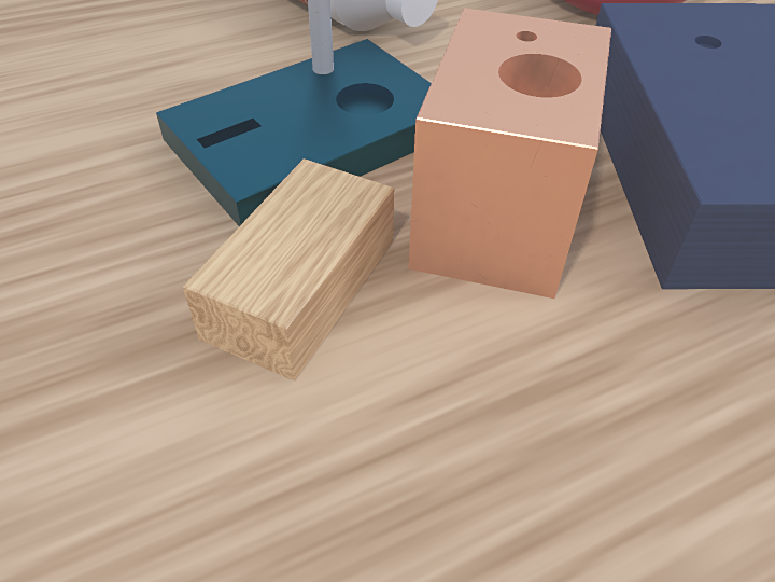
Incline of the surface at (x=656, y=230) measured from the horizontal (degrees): 90
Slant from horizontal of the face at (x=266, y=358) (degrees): 90
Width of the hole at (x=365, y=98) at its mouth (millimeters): 30
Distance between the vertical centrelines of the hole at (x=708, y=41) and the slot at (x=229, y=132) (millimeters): 233
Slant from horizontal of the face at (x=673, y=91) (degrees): 0
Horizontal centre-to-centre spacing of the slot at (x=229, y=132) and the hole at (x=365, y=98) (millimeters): 71
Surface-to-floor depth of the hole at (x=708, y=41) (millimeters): 4
